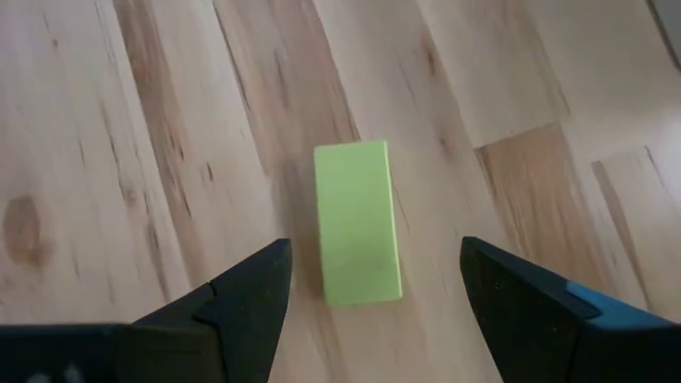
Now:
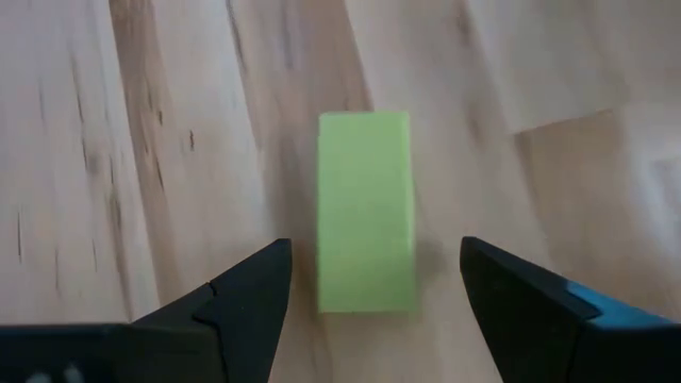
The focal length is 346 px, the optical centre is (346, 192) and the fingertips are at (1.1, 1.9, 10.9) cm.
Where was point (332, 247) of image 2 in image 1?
[332, 250]
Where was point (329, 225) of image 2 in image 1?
[328, 234]
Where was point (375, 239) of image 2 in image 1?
[367, 242]
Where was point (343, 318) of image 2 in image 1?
[346, 309]
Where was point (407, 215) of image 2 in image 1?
[390, 221]
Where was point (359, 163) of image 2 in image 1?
[349, 185]
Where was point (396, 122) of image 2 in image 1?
[378, 150]
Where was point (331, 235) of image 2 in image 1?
[331, 241]
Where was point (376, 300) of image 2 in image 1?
[370, 292]
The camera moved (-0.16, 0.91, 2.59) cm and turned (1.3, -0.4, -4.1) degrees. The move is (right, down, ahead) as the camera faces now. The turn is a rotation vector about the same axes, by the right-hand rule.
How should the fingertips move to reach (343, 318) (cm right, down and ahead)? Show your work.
Match in image 1: (346, 309)
Lens distortion: small
Without the rotation = (346, 309) rotated by (-1.3, 0.4, 4.1) degrees = (340, 318)
Shift in x = 340 - 343 = -3 px, too small to triangulate
Estimated depth ~ 11.6 cm
Right of the camera = (x - centre x) * depth / focal length = (343 - 346) * 11.6 / 346 = -0.1 cm
Down from the camera = (y - centre y) * depth / focal length = (318 - 192) * 11.6 / 346 = 4.2 cm
Offset = (right, down, depth) - fingertips = (-0.1, 4.2, 11.6) - (1.1, 1.9, 10.9) = (-1.2, 2.3, 0.7) cm
Between the fingers? no
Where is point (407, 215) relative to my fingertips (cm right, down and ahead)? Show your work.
Match in image 1: (390, 221)
Lens distortion: small
Without the rotation = (390, 221) rotated by (-1.3, 0.4, 4.1) degrees = (390, 232)
Shift in x = 390 - 407 = -17 px
Pixels from centre = 390 - 346 = 44 px
Depth = (focal length * move right - pixels from centre * move ahead) / shift = (346 * (-0.16) - 44 * 2.59) / (-17) = (-55.36 - 113.96) / (-17) = -169.32 / (-17) = 10.0 cm
Right of the camera = (x - centre x) * depth / focal length = (407 - 346) * 10.0 / 346 = 1.8 cm
Down from the camera = (y - centre y) * depth / focal length = (215 - 192) * 10.0 / 346 = 0.7 cm
Offset = (right, down, depth) - fingertips = (1.8, 0.7, 10.0) - (1.1, 1.9, 10.9) = (0.7, -1.2, -0.9) cm
Between the fingers? maybe
